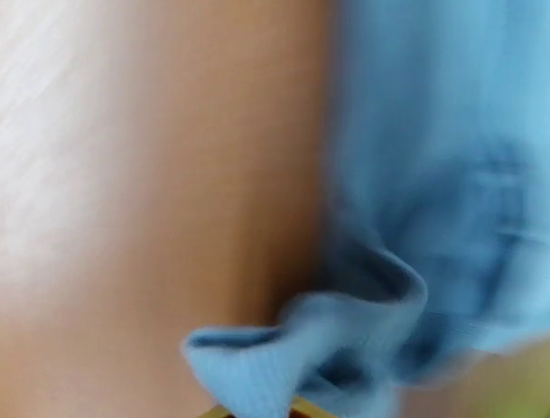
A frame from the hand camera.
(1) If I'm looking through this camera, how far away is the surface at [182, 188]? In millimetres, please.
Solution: ~121 millimetres
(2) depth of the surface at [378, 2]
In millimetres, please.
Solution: ~109 millimetres
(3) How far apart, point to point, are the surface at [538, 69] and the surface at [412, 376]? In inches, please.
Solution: ~5.8 inches
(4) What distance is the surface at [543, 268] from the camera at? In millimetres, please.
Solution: ~148 millimetres
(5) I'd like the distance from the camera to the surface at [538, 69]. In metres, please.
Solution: ~0.124 metres
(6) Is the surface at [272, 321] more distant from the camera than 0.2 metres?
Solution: no
